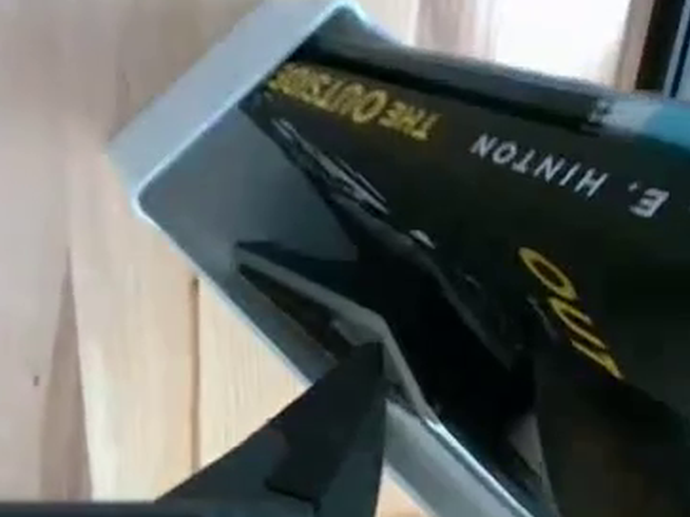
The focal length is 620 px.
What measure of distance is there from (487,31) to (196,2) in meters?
0.13

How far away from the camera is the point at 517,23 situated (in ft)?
0.94

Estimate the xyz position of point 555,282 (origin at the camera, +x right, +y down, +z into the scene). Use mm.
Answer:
(30, 3, 84)

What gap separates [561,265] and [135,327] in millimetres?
214

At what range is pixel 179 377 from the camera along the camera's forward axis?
277 mm

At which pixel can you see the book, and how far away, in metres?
[575,215], 0.076 metres

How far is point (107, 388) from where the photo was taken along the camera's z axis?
10.43 inches

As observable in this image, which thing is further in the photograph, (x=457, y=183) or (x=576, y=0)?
(x=576, y=0)

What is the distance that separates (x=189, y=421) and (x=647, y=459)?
0.25 metres

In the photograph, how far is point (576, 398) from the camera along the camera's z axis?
8.2 cm

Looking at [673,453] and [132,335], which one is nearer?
[673,453]

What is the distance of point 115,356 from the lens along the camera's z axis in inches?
10.28

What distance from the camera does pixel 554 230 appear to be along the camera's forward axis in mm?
79

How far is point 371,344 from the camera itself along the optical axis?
0.10m

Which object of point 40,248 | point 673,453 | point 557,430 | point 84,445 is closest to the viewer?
point 673,453

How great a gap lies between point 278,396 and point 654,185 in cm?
25.5

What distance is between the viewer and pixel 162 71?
230mm

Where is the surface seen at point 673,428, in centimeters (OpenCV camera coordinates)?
(3.9, 2.0, 6.8)
